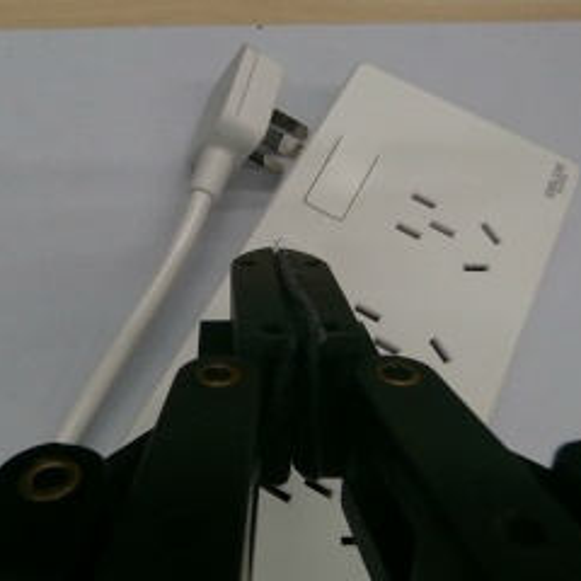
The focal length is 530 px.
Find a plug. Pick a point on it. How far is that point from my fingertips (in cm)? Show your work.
Where the fingertips would meet: at (286, 300), depth ~ 11.2 cm
Plug: at (248, 131), depth ~ 16.7 cm
Ahead = object depth - fingertip depth = 16.7 - 11.2 = 5.5 cm
Right of the fingertips ~ -0.7 cm
Down from the fingertips ~ -5.2 cm
Distance = sqrt(ahead**2 + right**2 + down**2) = sqrt(5.5**2 + (-0.7)**2 + (-5.2)**2) = 7.6 cm
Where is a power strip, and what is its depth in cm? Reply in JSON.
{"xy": [422, 199], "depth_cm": 16.8}
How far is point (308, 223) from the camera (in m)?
0.163
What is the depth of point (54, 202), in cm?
18.8
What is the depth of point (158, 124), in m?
0.201
